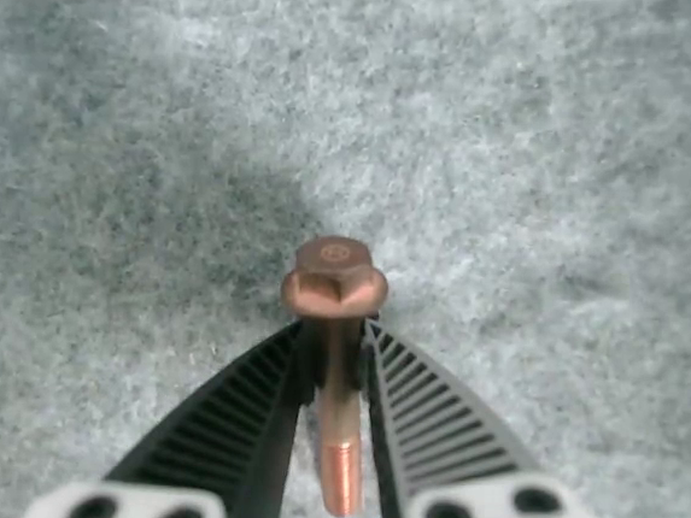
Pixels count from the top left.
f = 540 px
**Question:** What is the distance between the camera and the copper bolt near column 335, row 313 (m)? Answer in JSON.
**Answer:** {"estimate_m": 0.105}

**Question:** What's the camera depth reading for pixel column 363, row 177 (m)? Answer in JSON.
**Answer:** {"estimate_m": 0.127}

**Question:** Checking: how far is pixel column 653, row 304 from my camera right now (m)? Answer in JSON.
**Answer:** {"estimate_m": 0.125}

**Question:** depth of pixel column 88, row 54
In m, please. Answer in JSON.
**Answer:** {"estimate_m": 0.129}

**Question:** Estimate how far from the lens pixel column 48, row 131 is. In m, please. Answer in JSON.
**Answer:** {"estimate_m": 0.133}

**Question:** Estimate how far from the lens pixel column 288, row 207 is. In m, please. Answer in JSON.
**Answer:** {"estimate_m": 0.130}

